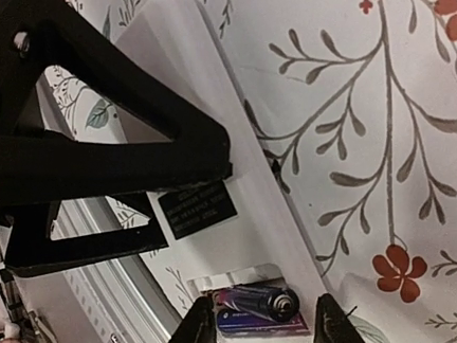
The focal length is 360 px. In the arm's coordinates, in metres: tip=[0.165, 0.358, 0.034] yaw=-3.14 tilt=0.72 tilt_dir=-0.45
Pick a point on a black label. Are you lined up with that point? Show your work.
Black label: pixel (192, 211)
Spot straight below the gripper: (283, 293)
Error right in the image ~ -0.037 m
Error up in the image ~ 0.020 m
Image right, in the arm's axes = (cos(yaw), sin(yaw)) = (cos(-3.14), sin(-3.14)) = (-1.000, -0.002)
Image up, in the arm's axes = (-sin(yaw), cos(yaw)) = (0.002, -1.000)
Move = error right * image right + error up * image up = -0.037 * (-1.000, -0.002) + 0.020 * (0.002, -1.000) = (0.037, -0.020) m
New position = tip + move = (0.165, 0.358) + (0.037, -0.020) = (0.202, 0.338) m
Length of the move = sqrt(0.037**2 + (-0.020)**2) = 0.042 m
Lined up (within 0.02 m)? 0.042 >= 0.02, so no
